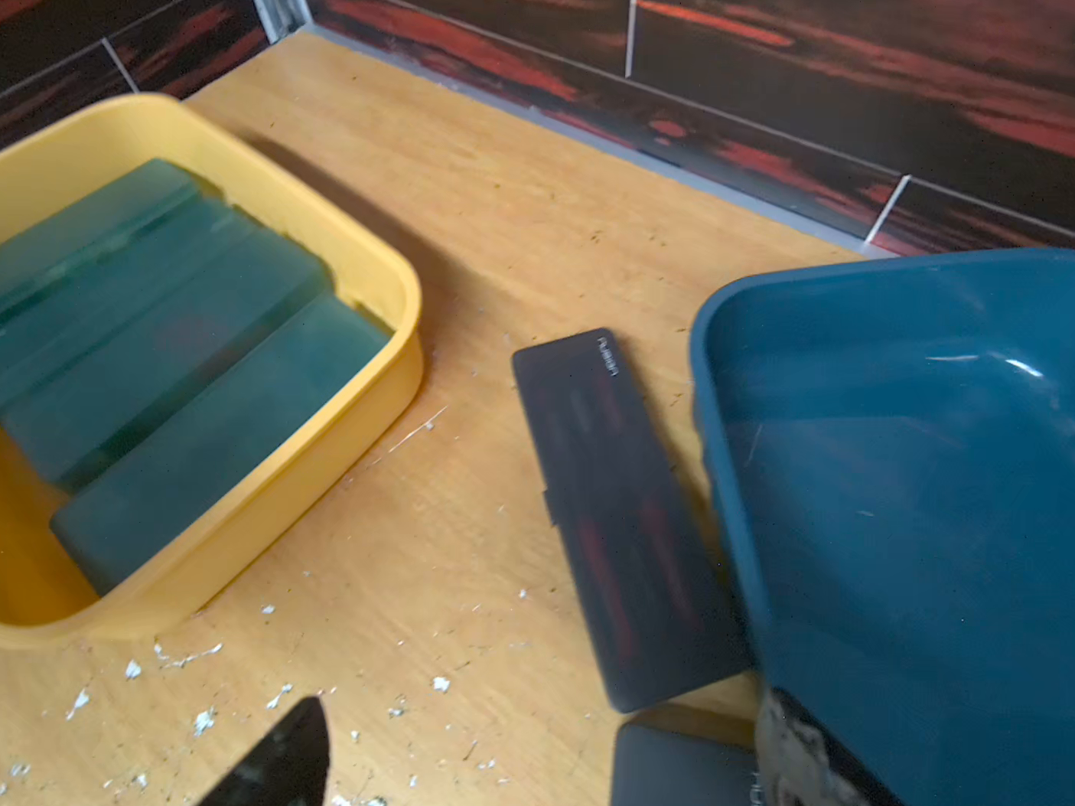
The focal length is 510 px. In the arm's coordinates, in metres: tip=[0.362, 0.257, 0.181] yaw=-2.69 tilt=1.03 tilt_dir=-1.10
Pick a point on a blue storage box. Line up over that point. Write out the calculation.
Blue storage box: at (978, 488)
Where the gripper would land: (553, 755)
Gap right in the image ~ 0.241 m
Gap up in the image ~ 0.120 m
Image right, in the arm's axes = (cos(yaw), sin(yaw)) = (cos(-2.69), sin(-2.69)) = (-0.900, -0.436)
Image up, in the arm's axes = (-sin(yaw), cos(yaw)) = (0.436, -0.900)
Move = gap right * image right + gap up * image up = 0.241 * (-0.900, -0.436) + 0.120 * (0.436, -0.900) = (-0.165, -0.213) m
Goal = tip + move = (0.362, 0.257) + (-0.165, -0.213) = (0.197, 0.044) m
Distance to move = sqrt((-0.165)**2 + (-0.213)**2) = 0.269 m
Already lined up (within 0.02 m)? 0.269 >= 0.02, so no
